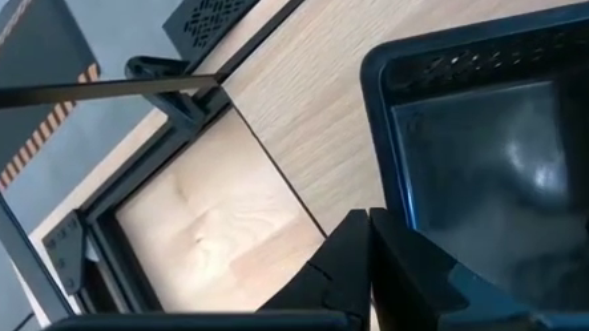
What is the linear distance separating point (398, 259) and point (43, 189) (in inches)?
87.42

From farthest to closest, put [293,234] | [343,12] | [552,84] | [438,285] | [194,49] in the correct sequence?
[194,49] > [293,234] > [343,12] > [552,84] > [438,285]

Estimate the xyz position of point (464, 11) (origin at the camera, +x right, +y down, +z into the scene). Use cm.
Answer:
(7.6, -6.9, 18.4)

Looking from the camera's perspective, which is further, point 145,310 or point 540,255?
point 145,310

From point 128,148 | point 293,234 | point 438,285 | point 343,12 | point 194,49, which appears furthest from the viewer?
point 194,49

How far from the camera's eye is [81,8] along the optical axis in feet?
5.589

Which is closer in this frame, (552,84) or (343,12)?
(552,84)

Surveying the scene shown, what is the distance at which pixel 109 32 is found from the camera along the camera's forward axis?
1.638m

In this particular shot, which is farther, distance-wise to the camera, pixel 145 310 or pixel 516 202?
pixel 145 310

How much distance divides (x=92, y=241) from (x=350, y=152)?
280 mm

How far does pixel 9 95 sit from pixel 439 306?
0.513ft

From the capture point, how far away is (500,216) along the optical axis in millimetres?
170

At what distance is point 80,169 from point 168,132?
1.684m

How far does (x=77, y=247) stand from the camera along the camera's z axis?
401 mm

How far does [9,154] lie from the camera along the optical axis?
2.093 metres

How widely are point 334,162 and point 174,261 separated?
0.210 meters

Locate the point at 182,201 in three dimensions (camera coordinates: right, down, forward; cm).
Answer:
(-9.0, 2.9, 36.0)

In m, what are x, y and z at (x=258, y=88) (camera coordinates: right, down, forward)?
(-0.019, -0.042, 0.238)

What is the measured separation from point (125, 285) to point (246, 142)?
177 millimetres

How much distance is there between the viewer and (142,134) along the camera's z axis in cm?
35.1

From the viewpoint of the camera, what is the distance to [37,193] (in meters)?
2.016

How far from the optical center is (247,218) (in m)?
0.329

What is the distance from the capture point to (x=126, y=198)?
15.43 inches
